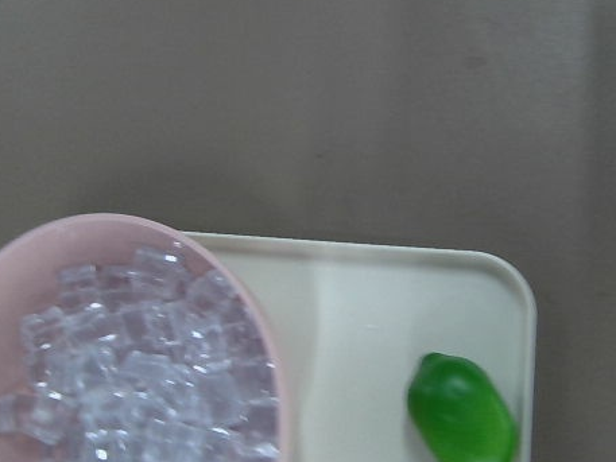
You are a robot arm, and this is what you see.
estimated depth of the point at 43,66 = 0.48m.
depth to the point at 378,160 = 0.39m.
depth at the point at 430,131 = 0.38m.
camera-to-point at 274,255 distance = 0.40m.
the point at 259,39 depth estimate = 0.43m.
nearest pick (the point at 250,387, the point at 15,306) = The point at 250,387.
